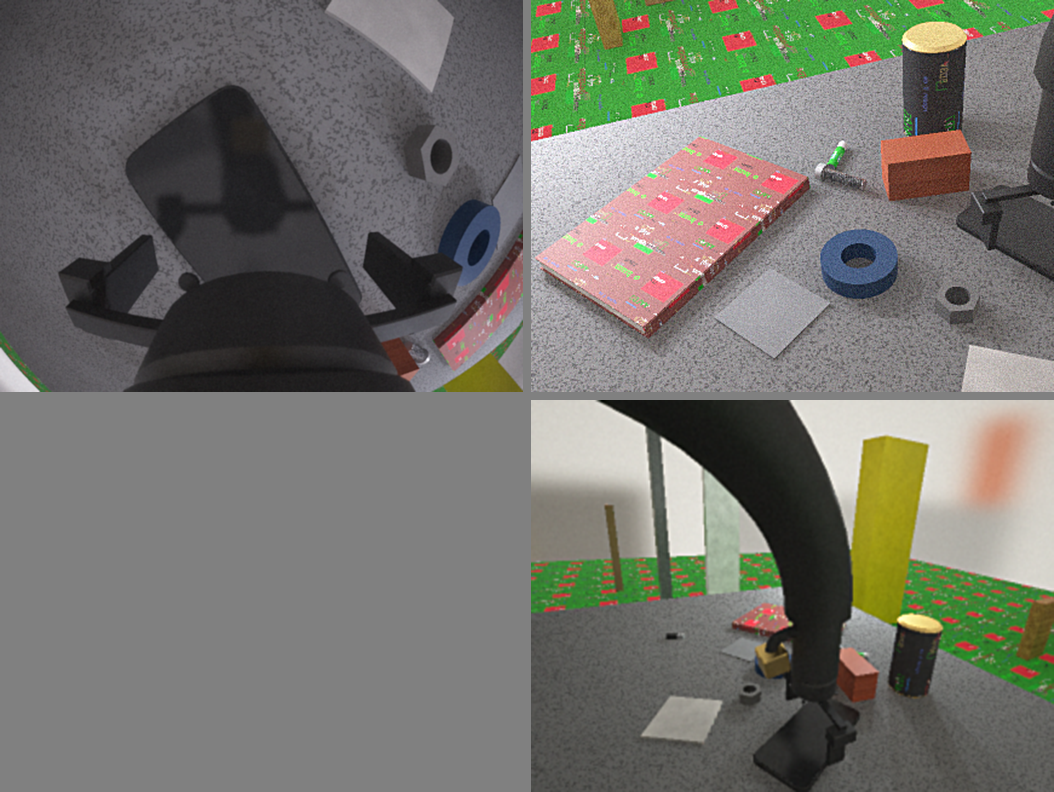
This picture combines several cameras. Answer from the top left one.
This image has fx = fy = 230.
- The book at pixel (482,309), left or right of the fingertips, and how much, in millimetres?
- For the book at pixel (482,309): 254 mm right.
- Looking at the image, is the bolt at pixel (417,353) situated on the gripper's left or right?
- Easy: right.
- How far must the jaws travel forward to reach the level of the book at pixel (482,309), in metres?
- Approximately 0.012 m.
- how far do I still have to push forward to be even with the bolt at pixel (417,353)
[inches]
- 0.5 in ahead.
